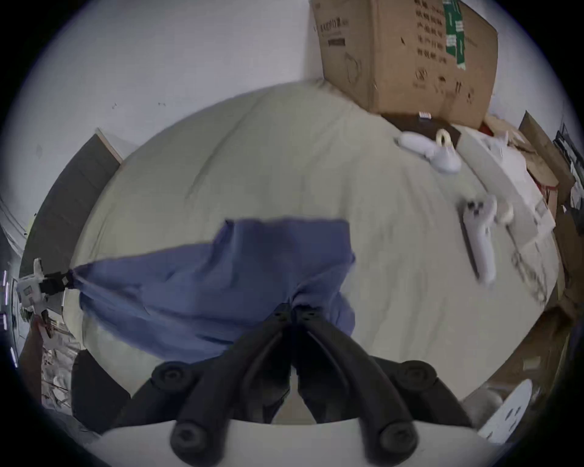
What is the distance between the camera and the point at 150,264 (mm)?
222 mm
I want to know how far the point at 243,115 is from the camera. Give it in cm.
46.5 cm
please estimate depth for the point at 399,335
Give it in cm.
13.2 cm
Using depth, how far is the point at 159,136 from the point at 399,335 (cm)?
121.3 cm
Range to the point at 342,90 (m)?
0.484 m
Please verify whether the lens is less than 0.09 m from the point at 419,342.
No
